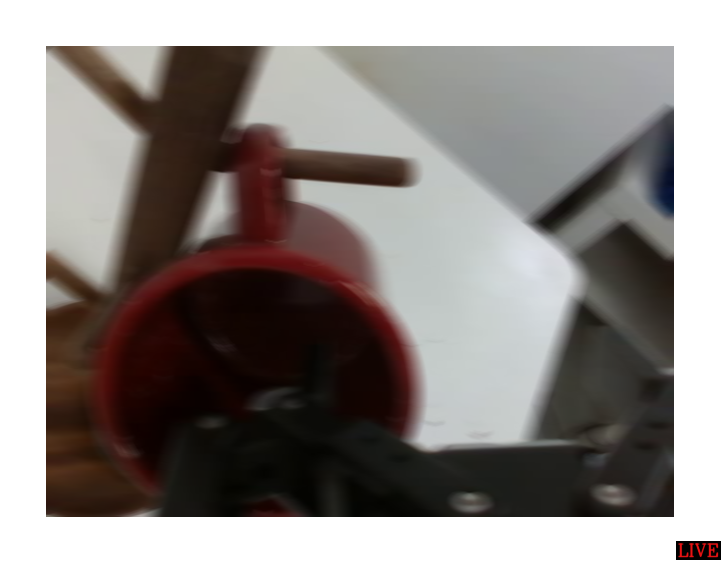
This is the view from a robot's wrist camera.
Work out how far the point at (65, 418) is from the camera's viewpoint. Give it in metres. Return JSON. {"value_m": 0.360}
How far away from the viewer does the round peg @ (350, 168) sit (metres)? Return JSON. {"value_m": 0.186}
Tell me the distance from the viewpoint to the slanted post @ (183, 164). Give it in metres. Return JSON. {"value_m": 0.189}
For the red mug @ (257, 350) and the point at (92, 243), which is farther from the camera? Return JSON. {"value": "point at (92, 243)"}
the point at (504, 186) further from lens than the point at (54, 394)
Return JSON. {"value": true}
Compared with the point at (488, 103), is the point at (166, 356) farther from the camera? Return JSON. {"value": false}
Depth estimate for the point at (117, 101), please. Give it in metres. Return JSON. {"value_m": 0.183}
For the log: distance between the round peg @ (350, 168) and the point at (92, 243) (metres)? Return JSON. {"value_m": 0.318}
